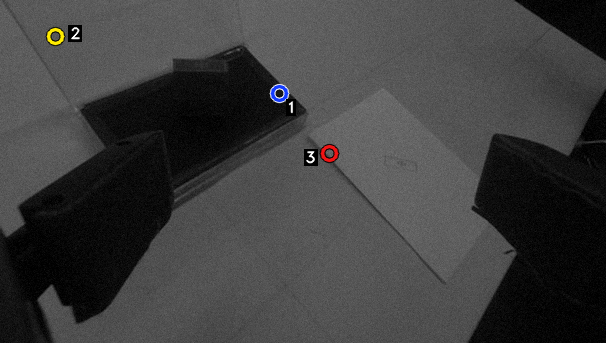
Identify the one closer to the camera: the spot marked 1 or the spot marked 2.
The spot marked 2 sits closer.
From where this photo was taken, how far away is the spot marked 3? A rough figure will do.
Maybe 10 in.
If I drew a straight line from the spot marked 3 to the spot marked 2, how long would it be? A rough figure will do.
Approximately 8 in.
